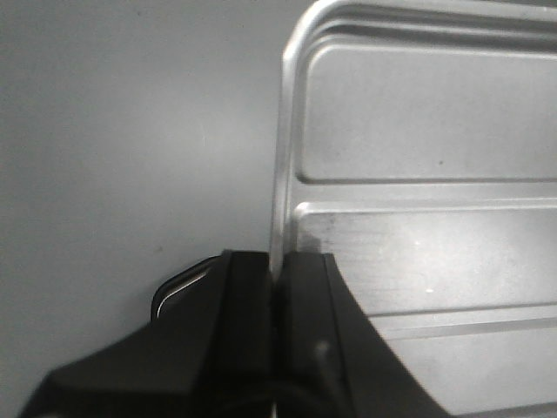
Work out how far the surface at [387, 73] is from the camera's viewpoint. Depth: 13.6cm.
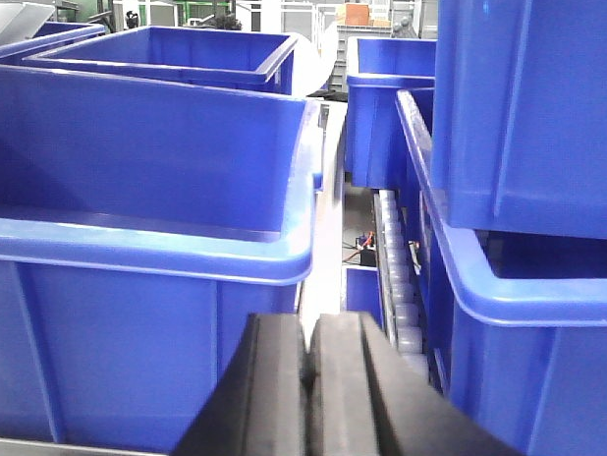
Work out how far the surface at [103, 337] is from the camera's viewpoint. Depth: 27.5cm.
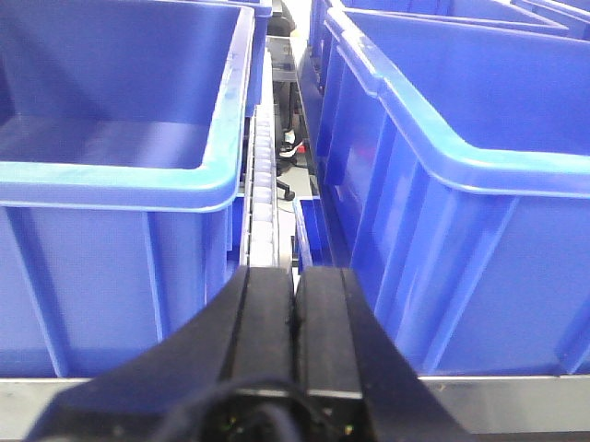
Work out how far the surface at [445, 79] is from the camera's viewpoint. Depth: 54.1cm.
